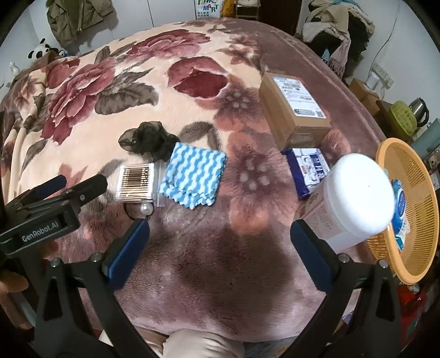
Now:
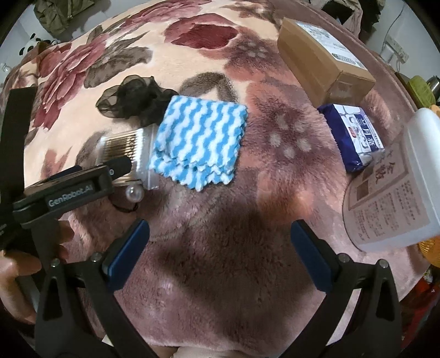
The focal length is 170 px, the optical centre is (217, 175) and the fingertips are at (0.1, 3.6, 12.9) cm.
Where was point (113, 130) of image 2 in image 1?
[129, 161]
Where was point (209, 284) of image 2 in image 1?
[196, 271]
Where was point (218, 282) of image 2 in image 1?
[202, 269]
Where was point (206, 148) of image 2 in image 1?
[197, 182]
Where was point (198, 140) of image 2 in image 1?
[193, 176]
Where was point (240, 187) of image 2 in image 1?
[218, 207]
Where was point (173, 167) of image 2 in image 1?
[175, 192]
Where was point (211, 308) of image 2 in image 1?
[197, 288]
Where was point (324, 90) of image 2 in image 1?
[285, 139]
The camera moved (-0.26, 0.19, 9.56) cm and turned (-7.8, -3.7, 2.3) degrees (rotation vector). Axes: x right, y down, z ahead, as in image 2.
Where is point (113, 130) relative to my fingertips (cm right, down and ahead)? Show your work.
Same point in image 1: (129, 161)
Lens distortion: too large to triangulate
Depth by eye ≈ 21.1 cm
Right of the camera ≈ -15.3 cm
Down from the camera ≈ -6.6 cm
From the fingertips = (right, down, depth) − fingertips = (-15.3, -6.6, 21.1) − (0.1, 3.6, 12.9) = (-15.4, -10.2, 8.2) cm
Between the fingers? no
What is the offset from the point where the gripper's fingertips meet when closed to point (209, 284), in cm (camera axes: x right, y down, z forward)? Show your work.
Same point in image 1: (196, 271)
Lens distortion: large, but it has little effect on this depth
With the camera's turn undone = (196, 271) rotated by (7.8, 3.7, -2.3) degrees = (211, 243)
Disparity in y = 243 − 284 = -41 px
Pixels from centre = 243 − 175 = 68 px
Depth = (focal length × move down − pixels from centre × move ahead) / disparity = (170 × 0.19 − 68 × 9.56) / (-41) = (32.3 − 650.08) / (-41) = -617.78 / (-41) = 15.1 cm
Right of the camera ≈ -0.8 cm
Down from the camera ≈ 11.3 cm
From the fingertips = (right, down, depth) − fingertips = (-0.8, 11.3, 15.1) − (0.1, 3.6, 12.9) = (-0.9, 7.7, 2.2) cm
Between the fingers? no
